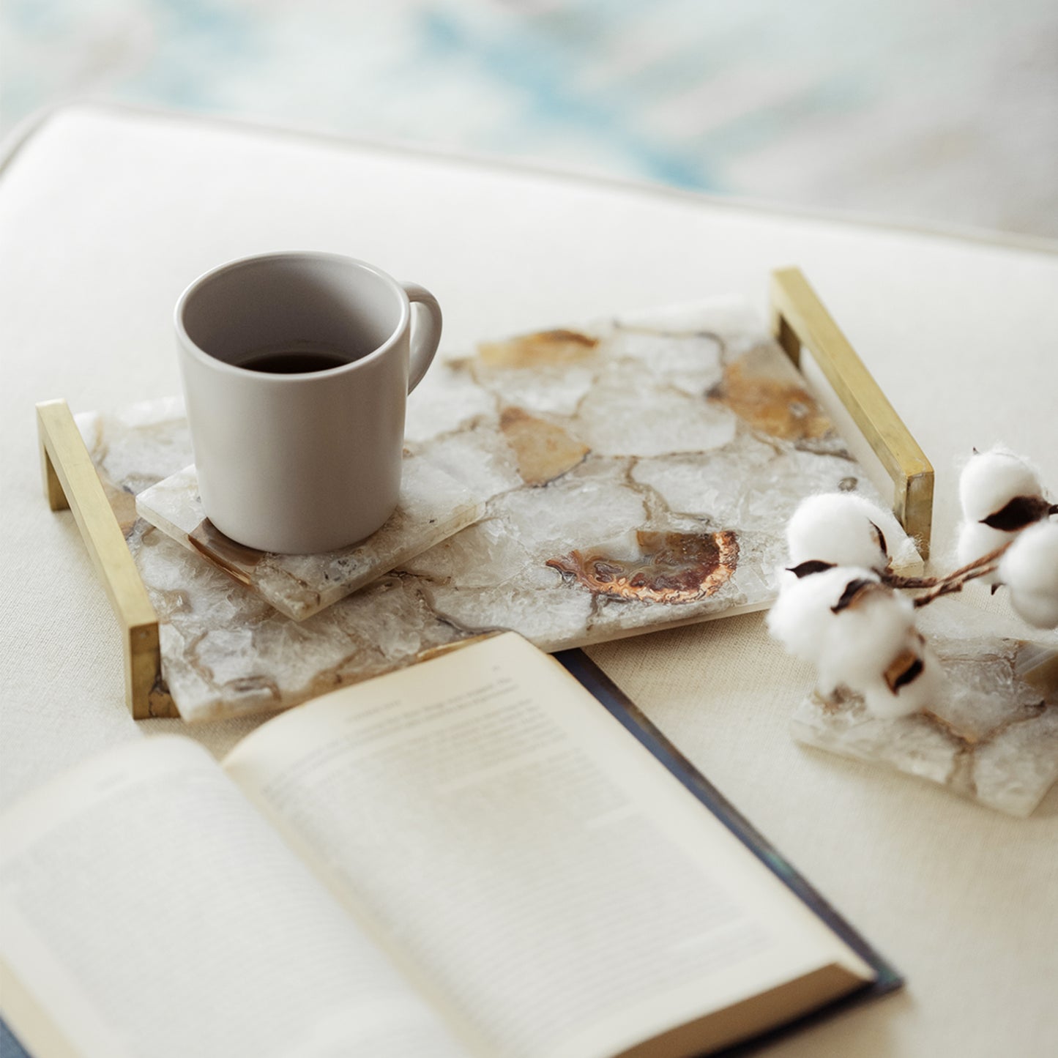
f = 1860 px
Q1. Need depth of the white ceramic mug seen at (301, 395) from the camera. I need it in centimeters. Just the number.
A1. 63.4

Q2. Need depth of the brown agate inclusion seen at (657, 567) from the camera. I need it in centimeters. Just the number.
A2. 70.8

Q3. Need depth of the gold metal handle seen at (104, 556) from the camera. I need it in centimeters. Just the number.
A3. 66.7

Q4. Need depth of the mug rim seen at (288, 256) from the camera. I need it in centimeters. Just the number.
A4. 68.2

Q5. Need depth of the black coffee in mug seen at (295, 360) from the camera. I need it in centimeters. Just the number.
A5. 69.1

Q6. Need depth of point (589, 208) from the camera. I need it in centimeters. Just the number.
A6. 93.3

